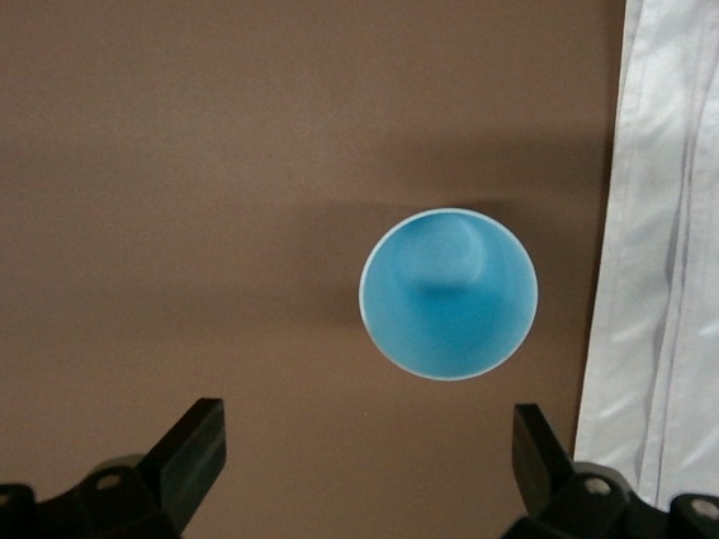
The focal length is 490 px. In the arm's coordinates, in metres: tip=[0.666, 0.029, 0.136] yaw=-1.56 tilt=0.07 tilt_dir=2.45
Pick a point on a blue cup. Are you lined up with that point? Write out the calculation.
Blue cup: at (449, 284)
Spot straight below the gripper: (394, 310)
Gap right in the image: about 0.033 m
Gap up in the image: about 0.016 m
Image right, in the arm's axes = (cos(yaw), sin(yaw)) = (cos(-1.56), sin(-1.56)) = (0.011, -1.000)
Image up, in the arm's axes = (-sin(yaw), cos(yaw)) = (1.000, 0.011)
Move = gap right * image right + gap up * image up = 0.033 * (0.011, -1.000) + 0.016 * (1.000, 0.011) = (0.016, -0.033) m
Goal = tip + move = (0.666, 0.029) + (0.016, -0.033) = (0.682, -0.004) m
Length of the move = sqrt(0.016^2 + (-0.033)^2) = 0.037 m
Lined up (within 0.02 m)? 0.037 >= 0.02, so no
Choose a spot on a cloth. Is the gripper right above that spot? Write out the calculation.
Cloth: at (691, 409)
Spot straight below the gripper: (394, 310)
Gap right in the image: about 0.181 m
Gap up in the image: about -0.064 m
Image right, in the arm's axes = (cos(yaw), sin(yaw)) = (cos(-1.56), sin(-1.56)) = (0.011, -1.000)
Image up, in the arm's axes = (-sin(yaw), cos(yaw)) = (1.000, 0.011)
Move = gap right * image right + gap up * image up = 0.181 * (0.011, -1.000) + (-0.064) * (1.000, 0.011) = (-0.062, -0.182) m
Goal = tip + move = (0.666, 0.029) + (-0.062, -0.182) = (0.604, -0.153) m
Length of the move = sqrt((-0.062)^2 + (-0.182)^2) = 0.192 m
Lined up (within 0.02 m)? 0.192 >= 0.02, so no
